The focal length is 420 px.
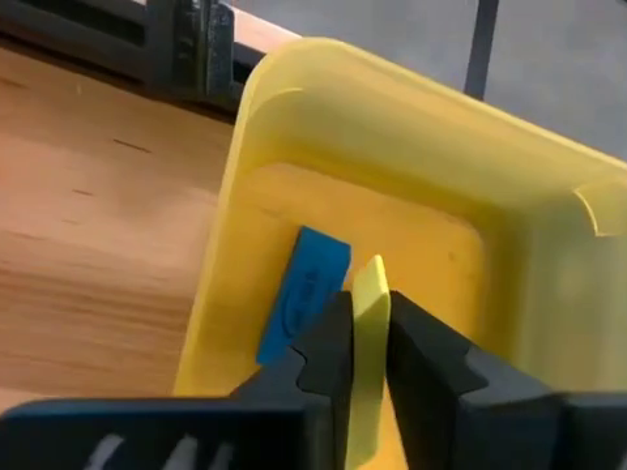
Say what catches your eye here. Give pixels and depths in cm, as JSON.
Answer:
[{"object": "yellow eraser", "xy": [370, 342], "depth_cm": 9.5}, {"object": "yellow bin", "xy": [559, 248], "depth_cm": 15.3}, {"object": "blue eraser", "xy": [302, 294], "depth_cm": 15.0}]

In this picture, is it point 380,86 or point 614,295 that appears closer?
point 380,86

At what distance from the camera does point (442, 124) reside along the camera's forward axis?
12.0 centimetres

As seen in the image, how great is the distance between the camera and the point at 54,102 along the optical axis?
0.452 ft

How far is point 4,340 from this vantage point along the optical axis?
12.7cm

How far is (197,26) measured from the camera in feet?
0.383

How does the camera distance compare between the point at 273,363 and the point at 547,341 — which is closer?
the point at 273,363

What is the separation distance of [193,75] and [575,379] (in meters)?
0.158

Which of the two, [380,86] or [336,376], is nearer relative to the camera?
[336,376]

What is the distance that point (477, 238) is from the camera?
178 mm

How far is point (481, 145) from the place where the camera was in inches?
4.95

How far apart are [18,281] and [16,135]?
0.147 feet

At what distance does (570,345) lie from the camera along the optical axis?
0.476ft

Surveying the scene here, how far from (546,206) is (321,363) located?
0.397 ft

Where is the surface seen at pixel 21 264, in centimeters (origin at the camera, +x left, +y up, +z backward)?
(8.8, -0.9, -13.0)

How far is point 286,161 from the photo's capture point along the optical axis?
15.5 centimetres

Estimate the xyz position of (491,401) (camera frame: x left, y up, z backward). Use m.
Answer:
(-0.024, -0.023, -0.056)

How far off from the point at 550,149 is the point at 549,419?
106 mm
